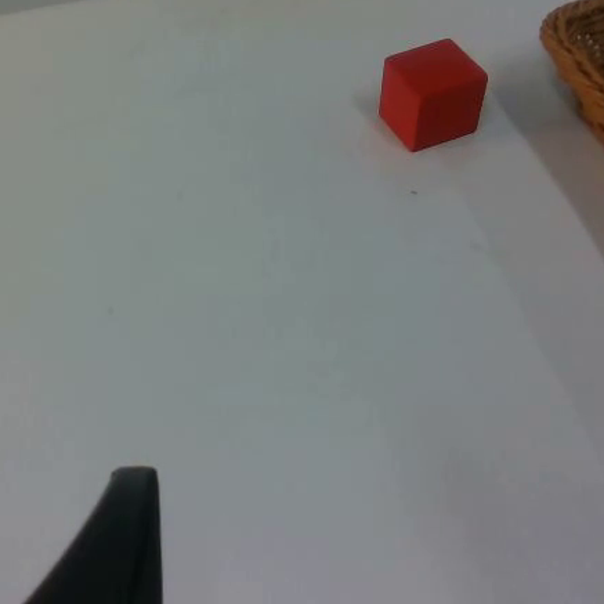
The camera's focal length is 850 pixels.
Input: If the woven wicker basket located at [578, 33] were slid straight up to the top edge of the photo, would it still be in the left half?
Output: no
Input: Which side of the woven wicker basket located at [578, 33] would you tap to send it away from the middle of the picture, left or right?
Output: left
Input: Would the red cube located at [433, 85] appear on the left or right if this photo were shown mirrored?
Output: left
